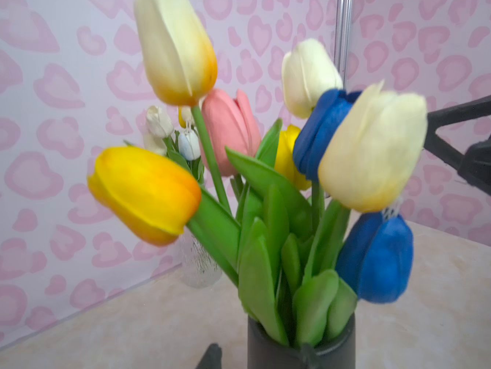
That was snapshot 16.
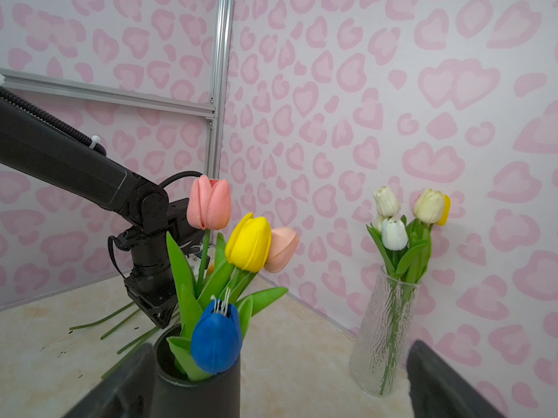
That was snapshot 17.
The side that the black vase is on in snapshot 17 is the left.
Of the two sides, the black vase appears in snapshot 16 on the right.
